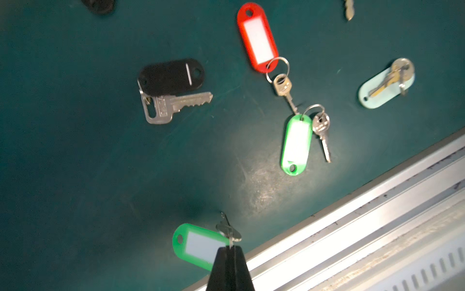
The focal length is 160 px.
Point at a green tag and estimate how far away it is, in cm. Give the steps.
Location: (299, 130)
Endpoints: (284, 142), (309, 147)
Apparent span = √((309 − 284)² + (147 − 142)²) = 25 px
Real span ≈ 2.2 cm
Depth = focal length × real span / apparent span = 160 × 2.2 / 25 = 14.1 cm
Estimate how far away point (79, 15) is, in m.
0.114
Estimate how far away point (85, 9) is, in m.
0.114
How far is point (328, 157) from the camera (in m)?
0.144
